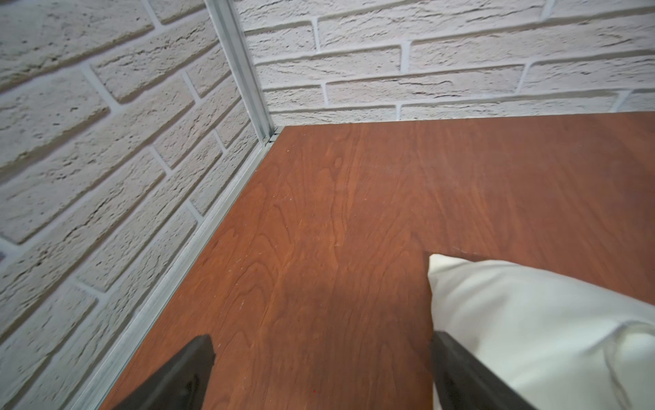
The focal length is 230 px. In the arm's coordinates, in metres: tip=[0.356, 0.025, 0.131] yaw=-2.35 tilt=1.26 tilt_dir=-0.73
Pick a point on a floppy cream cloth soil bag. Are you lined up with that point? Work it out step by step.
Floppy cream cloth soil bag: pixel (563, 336)
Going straight down, the gripper lands at: (349, 397)
Offset right in the picture ≈ 0.125 m
Offset up in the picture ≈ 0.012 m
Picture right, in the arm's axes = (cos(yaw), sin(yaw)) = (cos(-2.35), sin(-2.35)) = (-0.703, -0.711)
Picture up, in the arm's axes = (-sin(yaw), cos(yaw)) = (0.711, -0.703)
Move = offset right · picture right + offset up · picture up = 0.125 · (-0.703, -0.711) + 0.012 · (0.711, -0.703) = (-0.079, -0.097) m
New position = tip + move = (0.356, 0.025) + (-0.079, -0.097) = (0.277, -0.072) m
Length of the move = √((-0.079)² + (-0.097)²) = 0.125 m
Lined up (within 0.02 m)? 0.125 ≥ 0.02, so no
